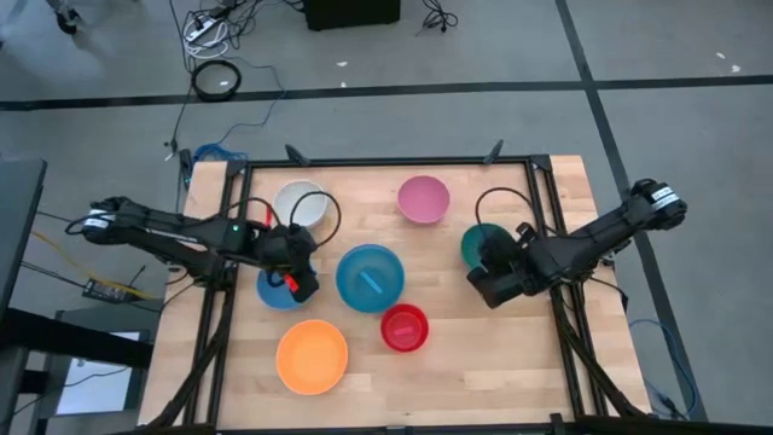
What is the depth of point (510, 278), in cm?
72.6
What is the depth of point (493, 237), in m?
0.809
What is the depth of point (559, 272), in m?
0.674
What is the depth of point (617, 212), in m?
0.670
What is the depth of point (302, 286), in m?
0.809
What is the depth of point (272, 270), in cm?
80.0
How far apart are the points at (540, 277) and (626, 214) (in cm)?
18.1
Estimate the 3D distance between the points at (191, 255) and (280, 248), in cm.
30.1
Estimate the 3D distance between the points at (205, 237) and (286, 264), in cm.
15.0
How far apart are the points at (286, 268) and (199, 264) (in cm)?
22.7
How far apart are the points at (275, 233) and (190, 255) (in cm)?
19.6
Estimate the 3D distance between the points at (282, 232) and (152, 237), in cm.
25.8
